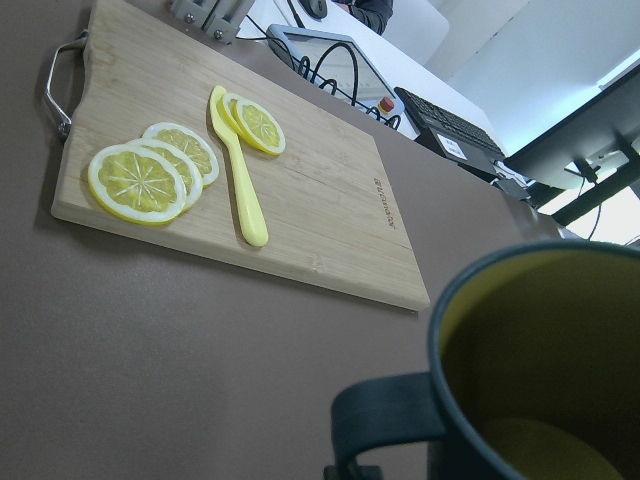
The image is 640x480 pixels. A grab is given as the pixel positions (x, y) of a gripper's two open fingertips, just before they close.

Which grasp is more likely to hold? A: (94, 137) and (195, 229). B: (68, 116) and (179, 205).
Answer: A

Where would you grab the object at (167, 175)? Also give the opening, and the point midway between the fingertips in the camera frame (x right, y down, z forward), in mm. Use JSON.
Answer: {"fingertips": [[100, 137], [193, 228]], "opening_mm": 80, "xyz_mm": [-110, -38, 297]}

